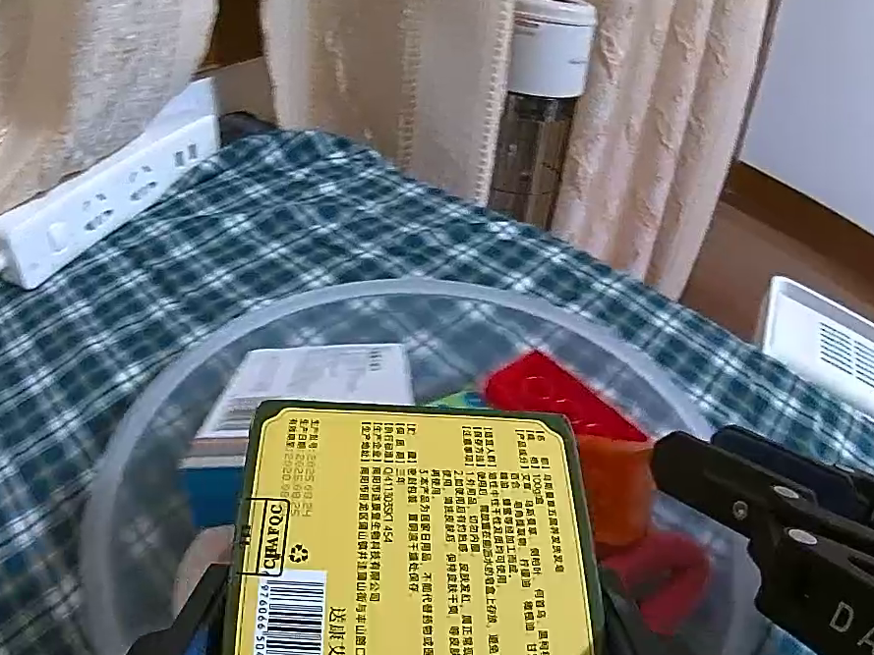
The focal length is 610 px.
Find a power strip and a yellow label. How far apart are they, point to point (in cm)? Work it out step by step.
Power strip: at (49, 231), depth ≈ 30.8 cm
Yellow label: at (415, 576), depth ≈ 9.9 cm
Gap in the image plane ≈ 25.9 cm
Depth gap = 30.8 − 9.9 = 20.9 cm
Distance = √(gap in the image plane² + depth gap²) = √(25.9² + 20.9²) = 33.3 cm
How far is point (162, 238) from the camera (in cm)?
34.2
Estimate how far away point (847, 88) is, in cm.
157.6
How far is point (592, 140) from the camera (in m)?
0.78
